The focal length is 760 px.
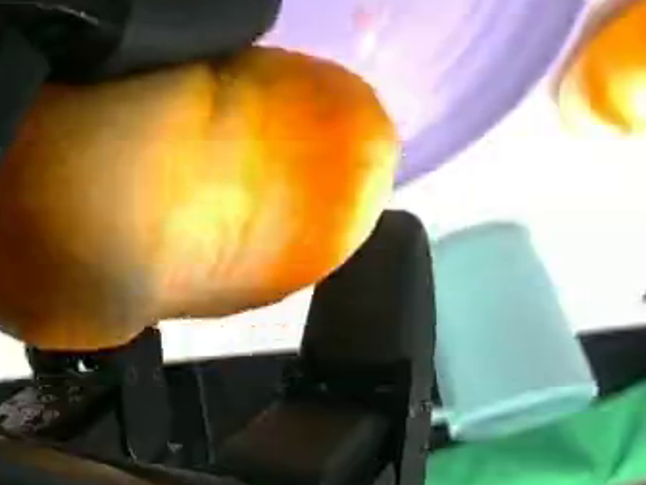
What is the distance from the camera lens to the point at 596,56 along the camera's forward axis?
0.871 feet

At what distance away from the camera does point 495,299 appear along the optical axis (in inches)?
15.19

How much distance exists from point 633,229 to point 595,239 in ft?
0.08

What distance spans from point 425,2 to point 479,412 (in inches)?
8.68

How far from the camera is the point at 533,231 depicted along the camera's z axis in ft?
1.37

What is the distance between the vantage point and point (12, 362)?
0.42 meters

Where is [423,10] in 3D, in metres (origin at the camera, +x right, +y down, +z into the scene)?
(0.030, -0.068, 0.232)

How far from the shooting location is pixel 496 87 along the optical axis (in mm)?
254

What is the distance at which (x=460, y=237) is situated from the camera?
1.314 ft

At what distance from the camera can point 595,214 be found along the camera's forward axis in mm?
413

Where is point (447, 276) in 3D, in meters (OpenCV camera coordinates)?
(0.065, 0.018, 0.400)

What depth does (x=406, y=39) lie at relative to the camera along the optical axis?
9.49 inches

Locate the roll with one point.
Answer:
(150,189)
